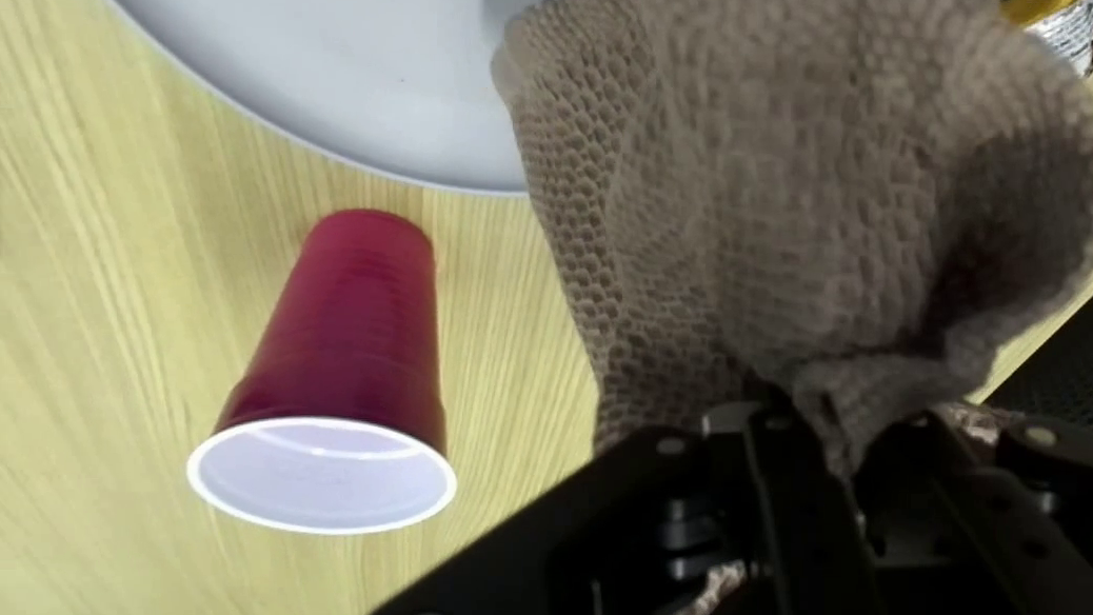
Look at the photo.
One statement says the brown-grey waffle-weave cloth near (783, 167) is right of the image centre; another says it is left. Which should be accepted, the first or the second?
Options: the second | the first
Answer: the first
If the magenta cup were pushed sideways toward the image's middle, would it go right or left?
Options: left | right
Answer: right
